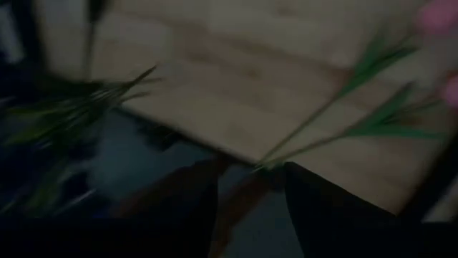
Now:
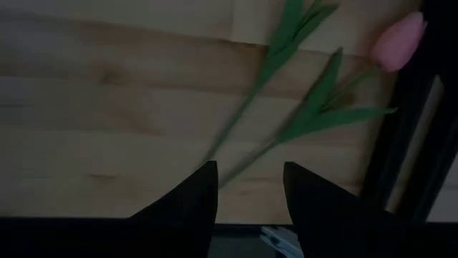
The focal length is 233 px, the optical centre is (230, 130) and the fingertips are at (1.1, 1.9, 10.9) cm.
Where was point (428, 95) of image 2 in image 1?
out of view
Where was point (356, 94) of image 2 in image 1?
[422, 117]
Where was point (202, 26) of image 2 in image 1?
[312, 51]
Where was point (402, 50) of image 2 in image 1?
out of view
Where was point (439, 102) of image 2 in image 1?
out of view
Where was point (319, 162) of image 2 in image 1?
[376, 160]
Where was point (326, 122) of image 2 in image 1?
[387, 132]
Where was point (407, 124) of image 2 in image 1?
out of view
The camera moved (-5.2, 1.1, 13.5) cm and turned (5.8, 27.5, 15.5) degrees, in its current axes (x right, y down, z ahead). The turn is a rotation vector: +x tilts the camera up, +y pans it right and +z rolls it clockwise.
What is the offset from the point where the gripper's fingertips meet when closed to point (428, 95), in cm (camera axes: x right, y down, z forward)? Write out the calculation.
In image 1: out of view, so can't triangulate
Estimated depth ≈ 21.5 cm
Right of the camera ≈ 18.5 cm
Down from the camera ≈ -3.2 cm
From the fingertips = (right, down, depth) - fingertips = (18.5, -3.2, 21.5) - (1.1, 1.9, 10.9) = (17.4, -5.1, 10.6) cm
Between the fingers? no
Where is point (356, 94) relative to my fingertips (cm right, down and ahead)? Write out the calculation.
In image 1: (422, 117)
Lens distortion: small
Corrected for the turn = (422, 117) rotated by (-5.8, -27.5, -15.5) degrees = (275, 114)
Shift in x = 275 - 356 = -81 px
Pixels from centre = 275 - 230 = 45 px
Depth = (focal length * move right - pixels from centre * move ahead) / shift = (233 * (-5.2) - 45 * 13.5) / (-81) = (-1211.6 - 607.5) / (-81) = -1819.1 / (-81) = 22.5 cm
Right of the camera ≈ 12.3 cm
Down from the camera ≈ -3.4 cm
From the fingertips = (right, down, depth) - fingertips = (12.3, -3.4, 22.5) - (1.1, 1.9, 10.9) = (11.2, -5.3, 11.6) cm
Between the fingers? no
